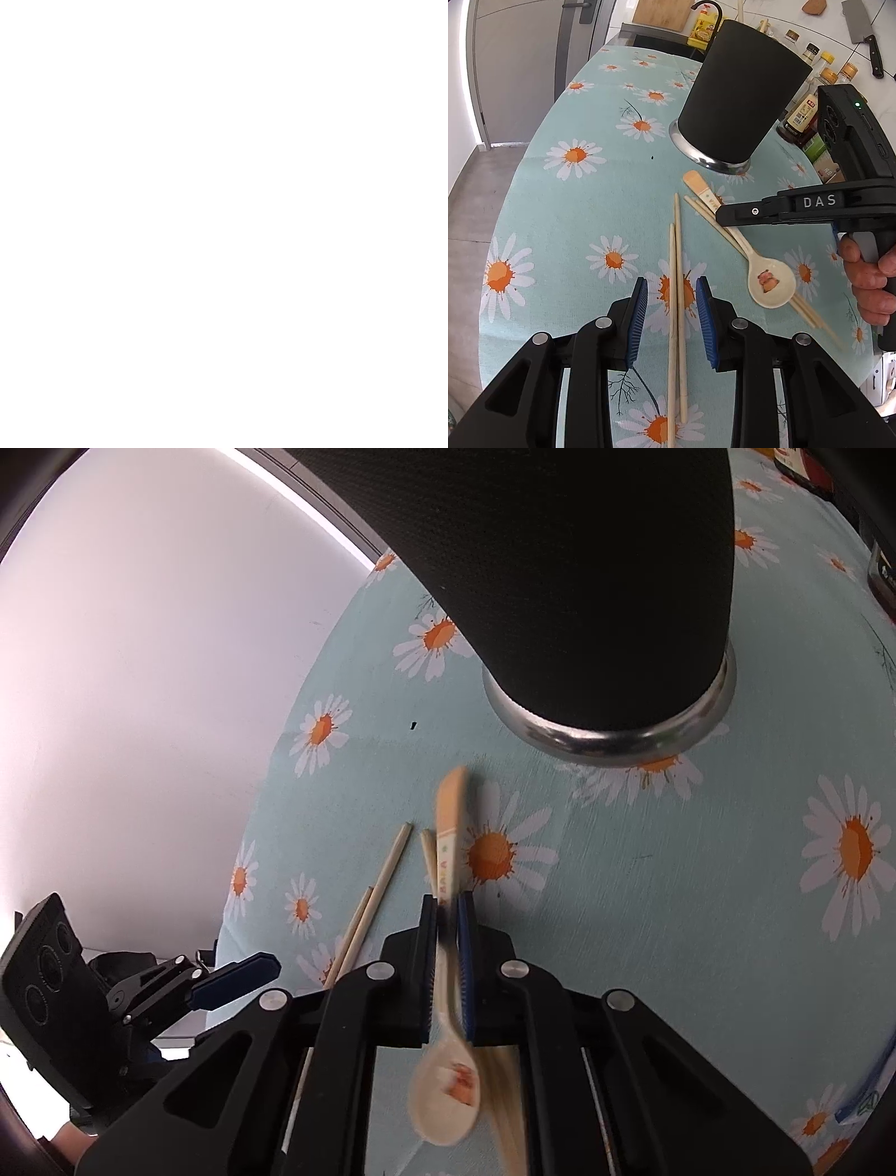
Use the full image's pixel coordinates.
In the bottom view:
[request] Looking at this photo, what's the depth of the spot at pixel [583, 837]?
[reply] 4.5 inches
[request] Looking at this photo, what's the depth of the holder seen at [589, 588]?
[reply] 2.1 inches
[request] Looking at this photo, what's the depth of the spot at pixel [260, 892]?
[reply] 8.2 inches
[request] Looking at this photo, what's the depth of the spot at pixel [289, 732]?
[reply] 9.4 inches
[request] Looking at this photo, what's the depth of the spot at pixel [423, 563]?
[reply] 2.6 inches
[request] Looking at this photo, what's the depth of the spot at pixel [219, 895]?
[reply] 47.8 inches
